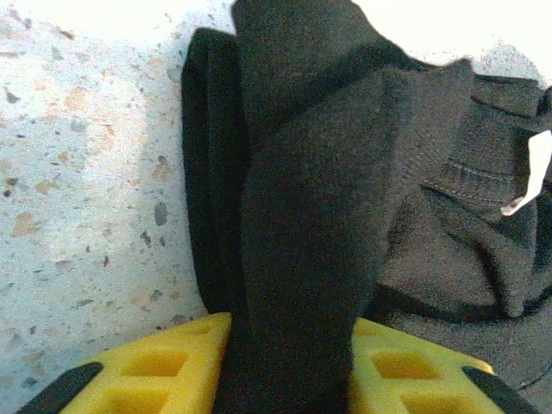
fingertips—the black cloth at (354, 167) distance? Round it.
around 5 centimeters
